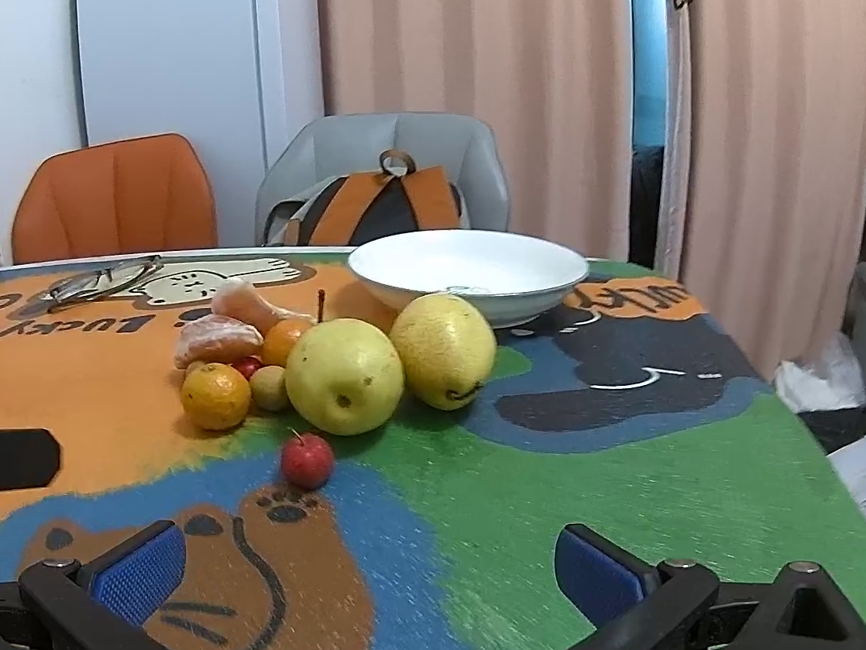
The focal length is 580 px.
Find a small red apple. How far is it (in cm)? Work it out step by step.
Pixel: (306, 465)
Edge pixels: (307, 434), (307, 490)
Apparent span = 490 - 434 = 56 px
Real span ~ 2.7 cm
Depth = focal length * real span / apparent span = 580 * 2.7 / 56 = 28.0 cm
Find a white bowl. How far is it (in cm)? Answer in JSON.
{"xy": [513, 276], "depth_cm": 51.8}
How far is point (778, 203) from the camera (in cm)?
141.2
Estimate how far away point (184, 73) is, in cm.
114.8
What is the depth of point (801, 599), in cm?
7.0
